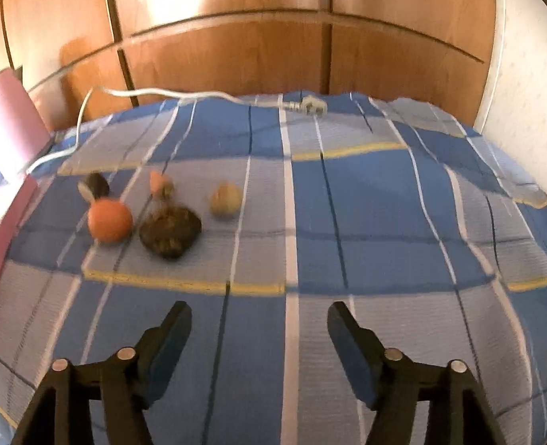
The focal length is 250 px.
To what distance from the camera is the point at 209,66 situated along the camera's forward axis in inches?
14.67

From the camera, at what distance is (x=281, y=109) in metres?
0.284

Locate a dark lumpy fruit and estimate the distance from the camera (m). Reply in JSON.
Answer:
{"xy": [170, 232], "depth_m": 0.158}

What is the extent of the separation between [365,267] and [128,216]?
18.5 centimetres

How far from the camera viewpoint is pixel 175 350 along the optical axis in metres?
0.079

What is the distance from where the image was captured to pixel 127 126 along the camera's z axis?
34.3cm

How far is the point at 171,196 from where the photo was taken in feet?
0.705

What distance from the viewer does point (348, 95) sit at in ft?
1.306

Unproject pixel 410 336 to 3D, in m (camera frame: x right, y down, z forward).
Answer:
(0.087, 0.069, 0.124)

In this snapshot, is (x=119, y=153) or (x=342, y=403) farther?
(x=119, y=153)

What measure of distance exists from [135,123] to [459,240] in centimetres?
47.8

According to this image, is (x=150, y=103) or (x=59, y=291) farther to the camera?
(x=150, y=103)

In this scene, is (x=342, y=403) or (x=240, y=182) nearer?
(x=342, y=403)

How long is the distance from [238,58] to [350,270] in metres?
0.401

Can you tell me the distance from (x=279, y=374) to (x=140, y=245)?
0.464 ft

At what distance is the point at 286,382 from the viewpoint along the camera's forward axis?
0.356 feet

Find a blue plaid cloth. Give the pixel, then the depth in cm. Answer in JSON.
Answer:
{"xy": [344, 207], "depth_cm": 20.3}

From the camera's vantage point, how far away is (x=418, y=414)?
0.287ft

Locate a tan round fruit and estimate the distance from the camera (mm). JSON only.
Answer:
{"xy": [226, 198], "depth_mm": 185}

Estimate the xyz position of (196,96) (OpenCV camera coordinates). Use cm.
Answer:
(-12.6, -21.5, 36.2)
